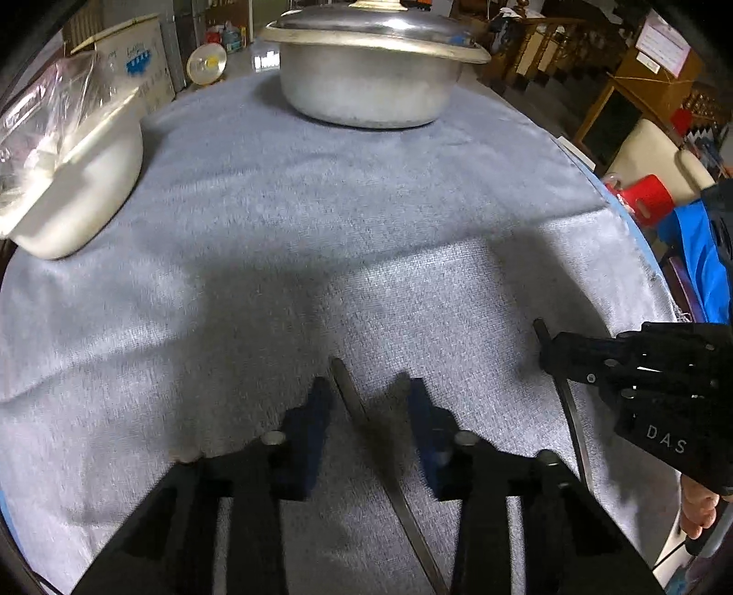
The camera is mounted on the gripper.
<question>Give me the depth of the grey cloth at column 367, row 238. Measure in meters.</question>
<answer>0.162 m</answer>
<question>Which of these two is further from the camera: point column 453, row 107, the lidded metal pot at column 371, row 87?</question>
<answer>point column 453, row 107</answer>
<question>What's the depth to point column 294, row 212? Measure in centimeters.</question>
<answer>16.5 cm</answer>
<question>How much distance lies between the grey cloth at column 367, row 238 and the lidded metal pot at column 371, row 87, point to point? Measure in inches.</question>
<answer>5.3 in</answer>
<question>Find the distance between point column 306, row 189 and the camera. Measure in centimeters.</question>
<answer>17.4 cm</answer>
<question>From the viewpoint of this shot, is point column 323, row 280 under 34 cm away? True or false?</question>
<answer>true</answer>
